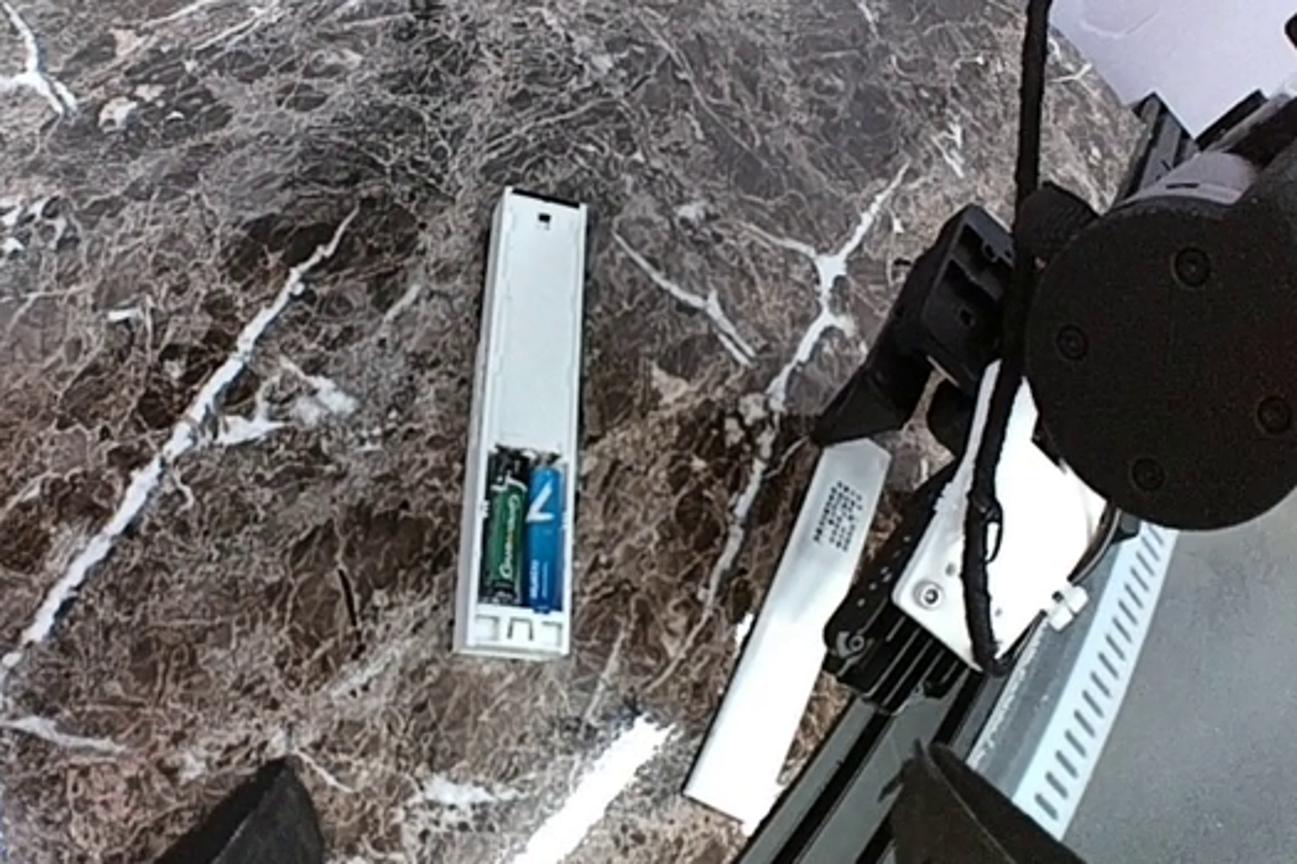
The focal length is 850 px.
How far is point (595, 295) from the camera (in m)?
0.305
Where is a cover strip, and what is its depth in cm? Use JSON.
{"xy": [790, 662], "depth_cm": 26.9}
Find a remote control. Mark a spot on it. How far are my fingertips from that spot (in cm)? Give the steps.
Where the fingertips would meet: at (611, 805), depth ≈ 9.2 cm
Remote control: at (525, 407), depth ≈ 25.1 cm
Forward = object depth - fingertip depth = 25.1 - 9.2 = 15.9 cm
Right of the fingertips ≈ -2.2 cm
Down from the fingertips ≈ -3.9 cm
Straight-line distance = sqrt(forward^2 + right^2 + down^2) = sqrt(15.9^2 + (-2.2)^2 + (-3.9)^2) = 16.5 cm
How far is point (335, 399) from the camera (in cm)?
25.5
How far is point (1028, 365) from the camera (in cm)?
13.9
